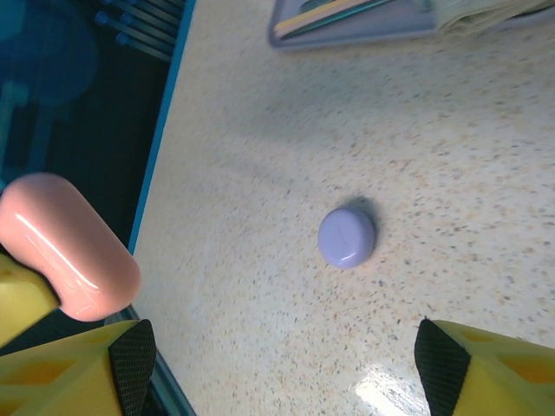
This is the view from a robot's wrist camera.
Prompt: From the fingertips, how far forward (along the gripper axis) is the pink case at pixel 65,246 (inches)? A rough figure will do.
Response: 1 inch

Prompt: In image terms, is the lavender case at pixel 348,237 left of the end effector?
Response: No

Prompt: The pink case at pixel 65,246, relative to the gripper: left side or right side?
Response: Left

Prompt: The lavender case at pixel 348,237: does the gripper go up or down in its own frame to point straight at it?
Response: Down

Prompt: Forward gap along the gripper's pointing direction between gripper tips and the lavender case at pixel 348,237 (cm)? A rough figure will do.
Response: 16 centimetres

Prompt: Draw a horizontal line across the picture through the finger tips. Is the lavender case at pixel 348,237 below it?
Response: No

